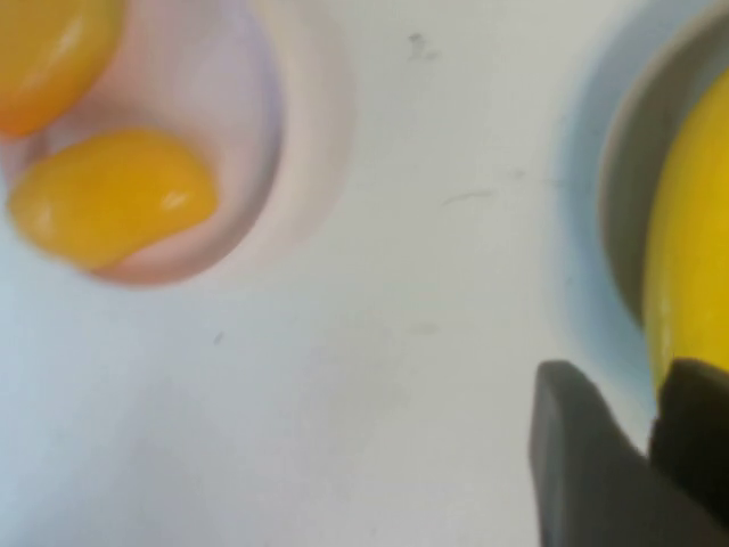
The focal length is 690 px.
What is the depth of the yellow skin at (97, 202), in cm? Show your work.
Real span ≈ 9.2 cm
Edges: (25, 237), (195, 155)
Span in the image = sqrt((195 - 25)^2 + (237 - 155)^2) = 189 px
Depth = focal length * real span / span in the image = 690 * 9.2 / 189 = 33.6 cm
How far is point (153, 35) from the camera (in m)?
0.37
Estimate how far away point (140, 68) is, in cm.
37.3
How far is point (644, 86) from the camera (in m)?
0.30
